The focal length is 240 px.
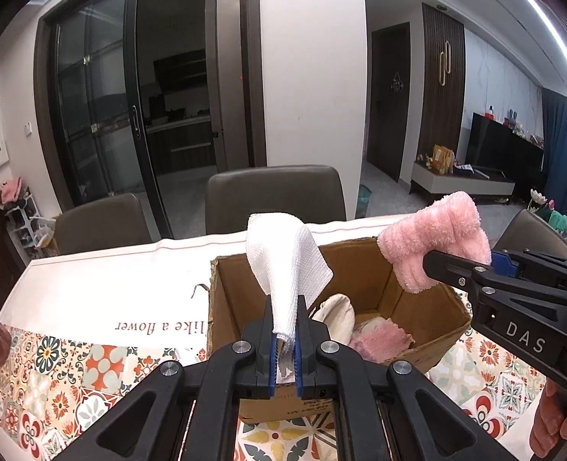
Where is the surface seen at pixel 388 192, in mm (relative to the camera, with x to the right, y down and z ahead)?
(1175, -441, 2430)

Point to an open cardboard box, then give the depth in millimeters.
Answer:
(367, 273), 290 millimeters

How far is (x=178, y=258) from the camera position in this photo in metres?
0.480

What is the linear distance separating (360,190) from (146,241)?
166.5cm

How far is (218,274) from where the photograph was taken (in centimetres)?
24.0

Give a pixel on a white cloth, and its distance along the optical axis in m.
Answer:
[287, 258], 0.121 m

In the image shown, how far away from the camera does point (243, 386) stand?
0.063m

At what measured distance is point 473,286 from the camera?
8.5 cm

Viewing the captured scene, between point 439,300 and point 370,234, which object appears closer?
point 439,300

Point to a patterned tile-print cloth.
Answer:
(58, 368)

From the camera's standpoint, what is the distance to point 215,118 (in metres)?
1.339

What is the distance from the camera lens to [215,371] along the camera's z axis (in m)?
0.063

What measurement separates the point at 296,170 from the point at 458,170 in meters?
2.355

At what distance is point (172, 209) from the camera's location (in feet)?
7.245

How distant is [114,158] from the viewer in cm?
119.6

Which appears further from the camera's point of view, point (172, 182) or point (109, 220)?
point (172, 182)

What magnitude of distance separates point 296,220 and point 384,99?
10.969 feet

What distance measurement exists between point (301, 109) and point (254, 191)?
806mm

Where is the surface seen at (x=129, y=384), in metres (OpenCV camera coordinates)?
(-0.230, 0.223, 0.235)

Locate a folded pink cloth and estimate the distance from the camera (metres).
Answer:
(379, 339), 0.262 metres

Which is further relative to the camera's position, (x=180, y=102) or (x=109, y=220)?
(x=180, y=102)
